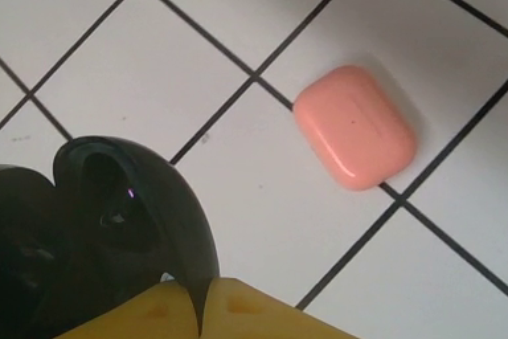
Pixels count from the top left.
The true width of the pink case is 4.2 cm.
